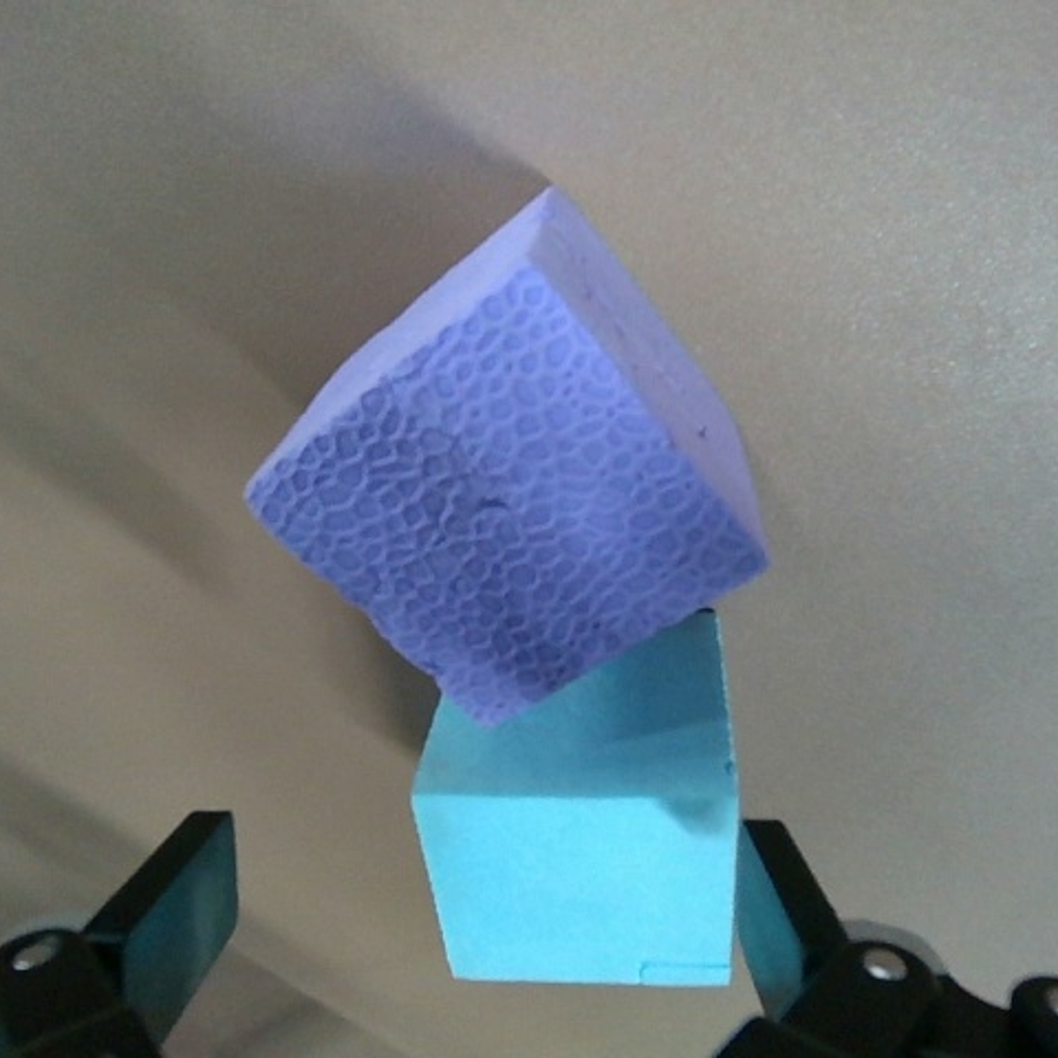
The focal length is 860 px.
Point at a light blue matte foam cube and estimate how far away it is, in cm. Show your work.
Location: (576, 825)
Edge pixels: (413, 797), (737, 797)
Size in the image = 737 - 413 = 324 px
Physical size ≈ 6.0 cm
Depth = focal length · physical size / size in the image = 860 · 6.0 / 324 = 15.9 cm
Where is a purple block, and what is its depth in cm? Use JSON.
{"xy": [514, 479], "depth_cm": 12.1}
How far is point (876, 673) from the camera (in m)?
0.206
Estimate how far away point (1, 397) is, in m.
0.189
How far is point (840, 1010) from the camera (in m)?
0.096
